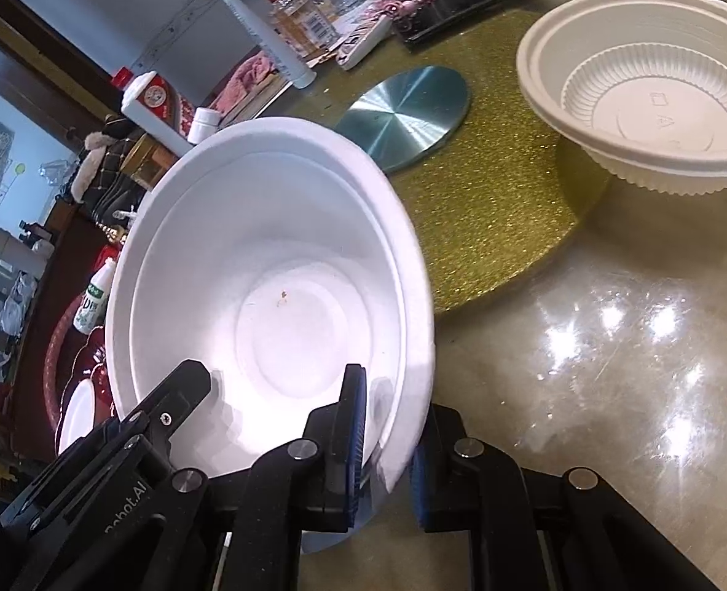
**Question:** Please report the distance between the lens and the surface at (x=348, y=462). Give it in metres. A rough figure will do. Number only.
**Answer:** 0.08

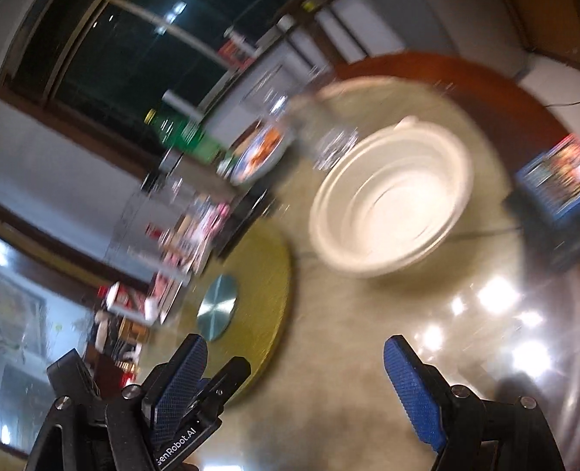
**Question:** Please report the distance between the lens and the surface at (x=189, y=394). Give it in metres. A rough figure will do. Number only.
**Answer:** 0.09

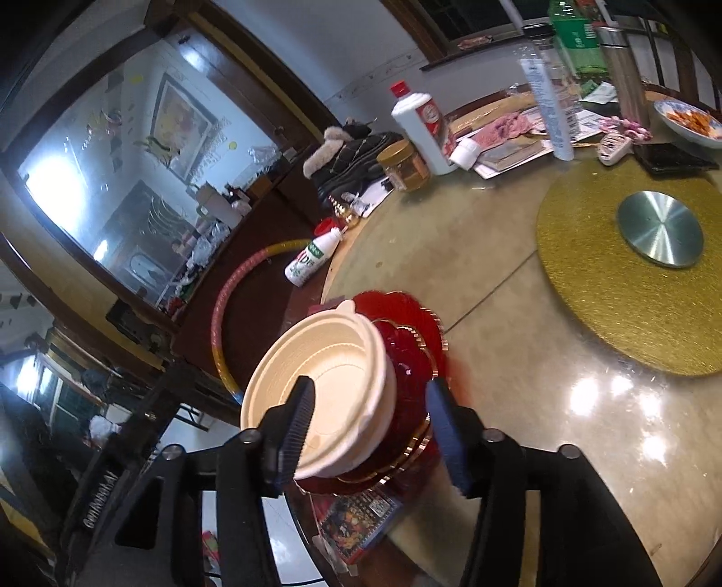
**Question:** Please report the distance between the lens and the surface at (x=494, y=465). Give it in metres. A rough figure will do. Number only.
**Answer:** 0.06

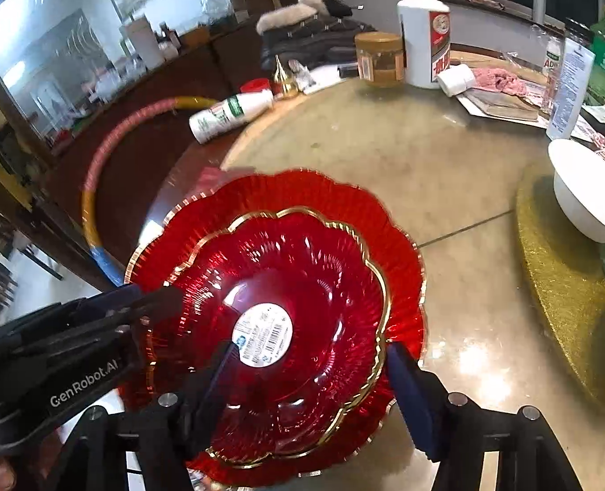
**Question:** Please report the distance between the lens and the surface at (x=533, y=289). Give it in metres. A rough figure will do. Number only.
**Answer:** 0.16

